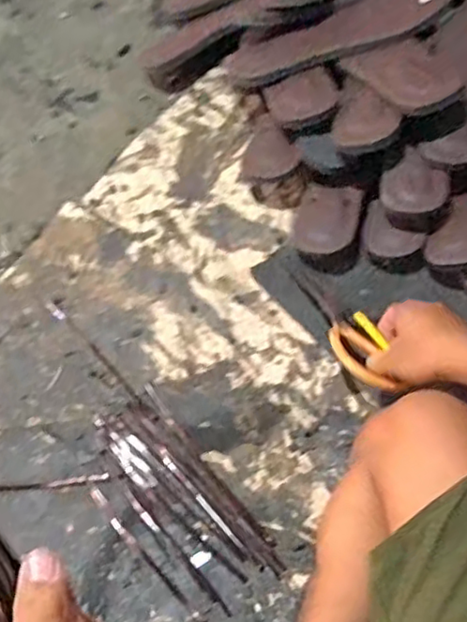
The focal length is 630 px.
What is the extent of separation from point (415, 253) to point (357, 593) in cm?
39.7

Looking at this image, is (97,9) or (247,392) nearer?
(247,392)

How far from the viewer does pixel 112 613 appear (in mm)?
608

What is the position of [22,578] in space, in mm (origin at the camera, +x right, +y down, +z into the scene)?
(-102, 130, 289)

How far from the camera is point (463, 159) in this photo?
2.379 feet

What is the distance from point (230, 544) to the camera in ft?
2.102

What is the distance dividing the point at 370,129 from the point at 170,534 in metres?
0.490

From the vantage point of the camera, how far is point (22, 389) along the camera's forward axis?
73.0 centimetres

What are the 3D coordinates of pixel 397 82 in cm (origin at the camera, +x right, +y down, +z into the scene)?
(18.1, -24.4, 76.3)

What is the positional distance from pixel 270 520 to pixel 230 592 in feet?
0.283

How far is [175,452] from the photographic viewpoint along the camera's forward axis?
2.238 feet

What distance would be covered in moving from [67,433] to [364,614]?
37.5 centimetres

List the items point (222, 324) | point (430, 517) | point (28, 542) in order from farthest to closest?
point (222, 324), point (28, 542), point (430, 517)

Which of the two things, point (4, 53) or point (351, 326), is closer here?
point (351, 326)

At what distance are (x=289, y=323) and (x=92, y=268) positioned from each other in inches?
9.84

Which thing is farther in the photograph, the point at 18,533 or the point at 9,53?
the point at 9,53

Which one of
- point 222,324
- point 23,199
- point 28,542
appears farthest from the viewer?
point 23,199

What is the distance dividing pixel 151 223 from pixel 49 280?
0.143 m

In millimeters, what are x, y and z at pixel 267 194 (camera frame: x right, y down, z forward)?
(42, -135, 819)

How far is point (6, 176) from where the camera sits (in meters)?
0.876

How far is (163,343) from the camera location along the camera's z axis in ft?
2.444

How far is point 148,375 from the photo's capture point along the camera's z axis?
72.3 cm

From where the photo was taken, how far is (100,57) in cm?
96.6
